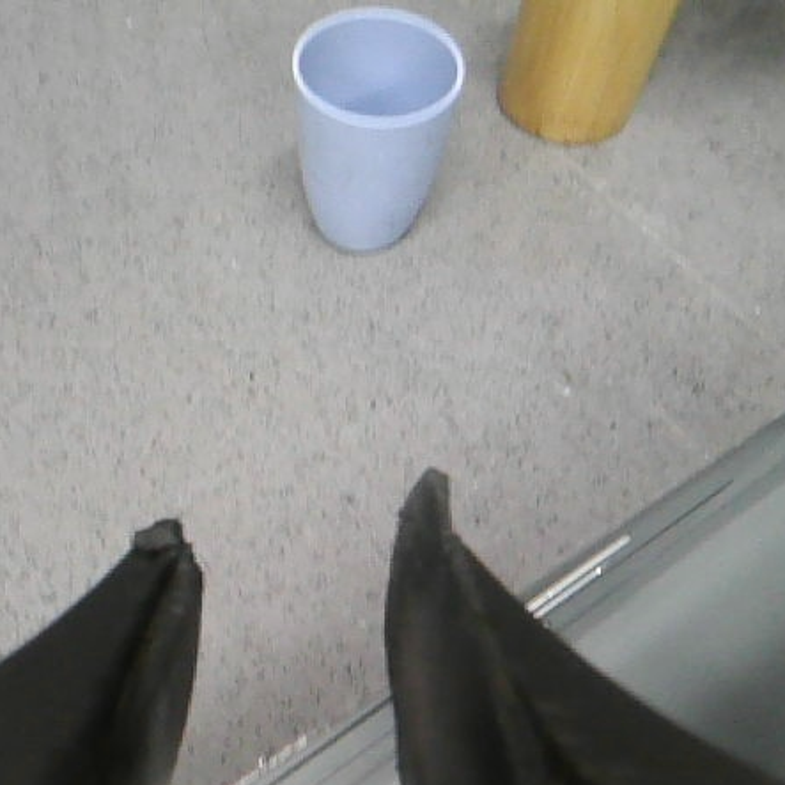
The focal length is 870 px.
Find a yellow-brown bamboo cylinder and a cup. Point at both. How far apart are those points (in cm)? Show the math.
Yellow-brown bamboo cylinder: at (582, 57), depth ≈ 47.0 cm
Cup: at (376, 71), depth ≈ 44.0 cm
Gap across the image ≈ 11.4 cm
Depth gap = 47.0 − 44.0 = 3.0 cm
Total distance = √(gap across the image² + depth gap²) = √(11.4² + 3.0²) = 11.8 cm
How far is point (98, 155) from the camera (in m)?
0.51
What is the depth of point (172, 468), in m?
0.41
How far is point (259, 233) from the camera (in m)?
0.48
